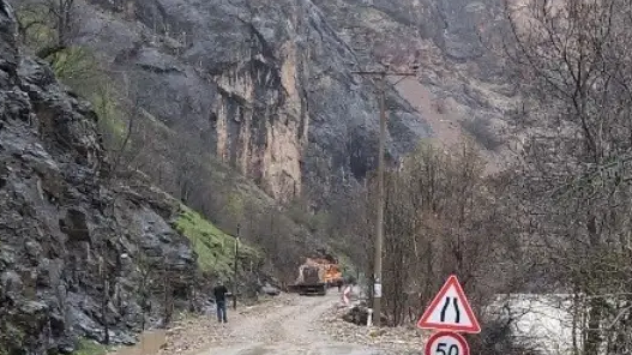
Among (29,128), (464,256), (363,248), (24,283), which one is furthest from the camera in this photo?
(363,248)

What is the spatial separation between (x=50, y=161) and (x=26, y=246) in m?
4.26

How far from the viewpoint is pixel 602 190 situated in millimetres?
14300

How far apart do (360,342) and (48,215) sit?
9867 mm

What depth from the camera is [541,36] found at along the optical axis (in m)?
20.0

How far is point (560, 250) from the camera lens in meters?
16.5

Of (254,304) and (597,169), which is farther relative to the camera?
(254,304)

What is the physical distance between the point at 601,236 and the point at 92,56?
3839 cm

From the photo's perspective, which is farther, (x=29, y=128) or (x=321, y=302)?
(x=321, y=302)

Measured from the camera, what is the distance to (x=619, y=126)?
16.9 m

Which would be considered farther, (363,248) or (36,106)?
(363,248)

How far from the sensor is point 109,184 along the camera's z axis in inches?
1332

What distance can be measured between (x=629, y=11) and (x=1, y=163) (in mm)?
13012

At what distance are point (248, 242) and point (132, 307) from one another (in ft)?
125

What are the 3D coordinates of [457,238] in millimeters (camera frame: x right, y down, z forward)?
(4566, 1950, 29984)

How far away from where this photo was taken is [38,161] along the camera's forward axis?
74.5ft

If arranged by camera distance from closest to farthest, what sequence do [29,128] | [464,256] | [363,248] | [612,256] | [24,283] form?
[612,256] → [24,283] → [29,128] → [464,256] → [363,248]

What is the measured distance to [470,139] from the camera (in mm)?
39712

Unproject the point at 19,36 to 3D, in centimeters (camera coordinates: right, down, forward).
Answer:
(-884, -419, 2971)

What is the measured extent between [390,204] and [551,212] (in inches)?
872

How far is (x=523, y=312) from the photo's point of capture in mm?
21925

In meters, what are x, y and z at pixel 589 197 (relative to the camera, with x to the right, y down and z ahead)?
(4.32, 0.31, 14.56)

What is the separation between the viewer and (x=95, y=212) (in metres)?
27.8
